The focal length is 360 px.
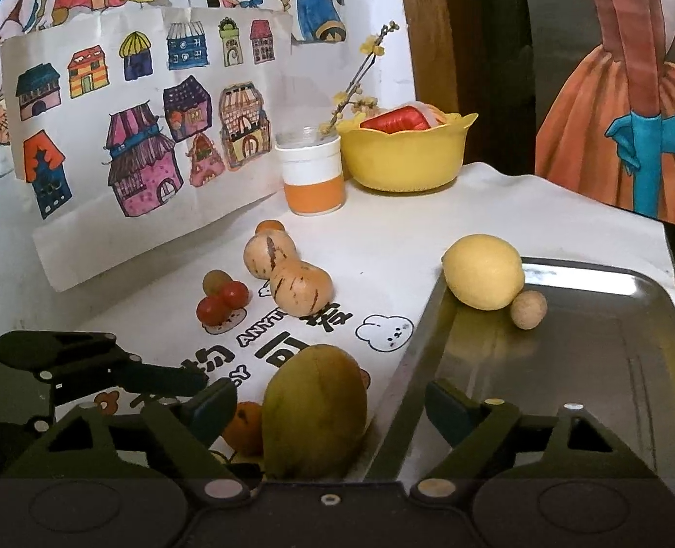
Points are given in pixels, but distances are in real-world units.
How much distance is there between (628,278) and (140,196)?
46.4 cm

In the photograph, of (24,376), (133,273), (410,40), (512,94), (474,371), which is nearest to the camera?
(24,376)

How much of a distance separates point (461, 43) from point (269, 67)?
0.34m

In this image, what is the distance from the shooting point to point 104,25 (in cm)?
23.5

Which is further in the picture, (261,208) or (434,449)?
(261,208)

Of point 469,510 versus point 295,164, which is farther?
point 295,164

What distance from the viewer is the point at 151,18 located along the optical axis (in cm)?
26.8

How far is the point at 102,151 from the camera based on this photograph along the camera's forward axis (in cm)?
28.3

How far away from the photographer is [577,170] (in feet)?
2.08

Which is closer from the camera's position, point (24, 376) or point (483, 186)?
point (24, 376)

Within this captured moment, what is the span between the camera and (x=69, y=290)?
29.1 cm

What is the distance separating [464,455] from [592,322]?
0.23 metres

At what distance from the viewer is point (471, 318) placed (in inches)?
9.91

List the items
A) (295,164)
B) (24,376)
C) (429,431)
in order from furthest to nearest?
(295,164)
(429,431)
(24,376)

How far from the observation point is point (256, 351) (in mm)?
254

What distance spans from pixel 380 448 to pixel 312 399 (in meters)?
0.05

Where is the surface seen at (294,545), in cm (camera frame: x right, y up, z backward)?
(-0.6, -3.9, -4.1)

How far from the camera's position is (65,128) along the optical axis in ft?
0.81

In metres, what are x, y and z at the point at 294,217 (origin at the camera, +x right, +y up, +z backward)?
(-0.056, 0.075, -0.472)

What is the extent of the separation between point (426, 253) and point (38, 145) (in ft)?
1.28

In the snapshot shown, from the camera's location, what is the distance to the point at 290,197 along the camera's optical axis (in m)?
0.46

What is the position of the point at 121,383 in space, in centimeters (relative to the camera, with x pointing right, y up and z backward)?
(-12.1, -6.0, -17.1)

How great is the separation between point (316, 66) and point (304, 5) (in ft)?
0.33
